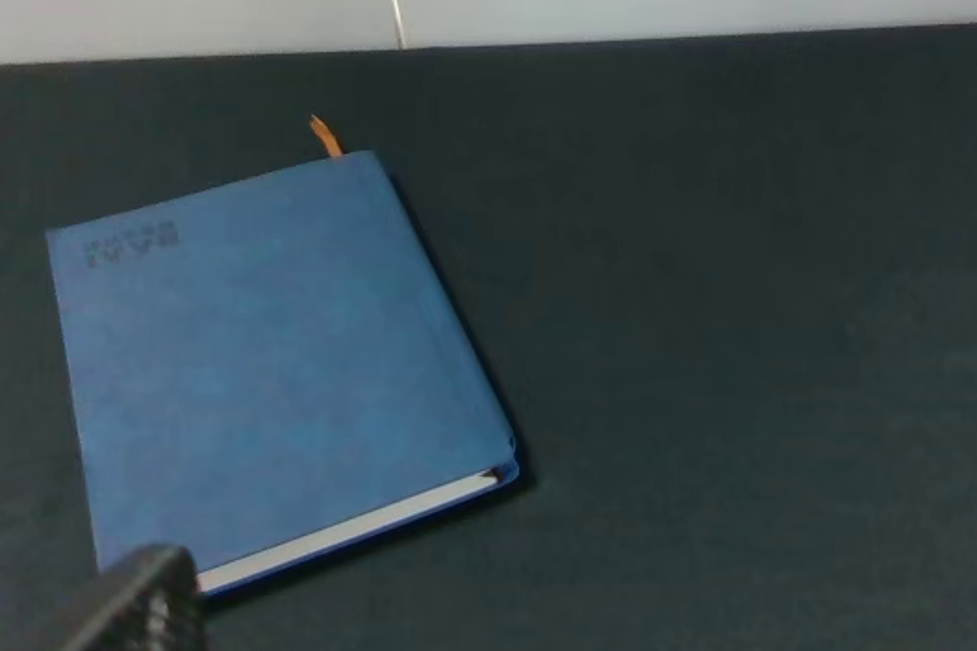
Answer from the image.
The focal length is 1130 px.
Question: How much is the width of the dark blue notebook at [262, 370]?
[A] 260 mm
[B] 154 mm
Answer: [B]

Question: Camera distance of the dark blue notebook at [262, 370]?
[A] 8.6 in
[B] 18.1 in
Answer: [B]

